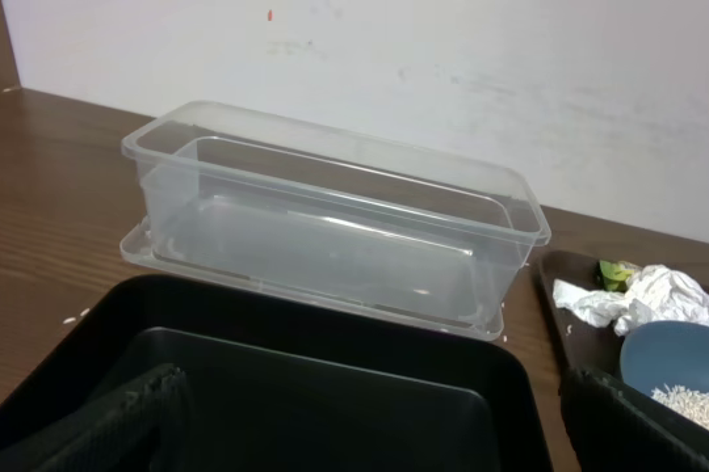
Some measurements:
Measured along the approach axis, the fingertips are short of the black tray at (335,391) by 13.6 centimetres.
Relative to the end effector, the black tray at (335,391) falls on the left.
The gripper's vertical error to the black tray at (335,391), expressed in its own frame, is 14.3 centimetres down.
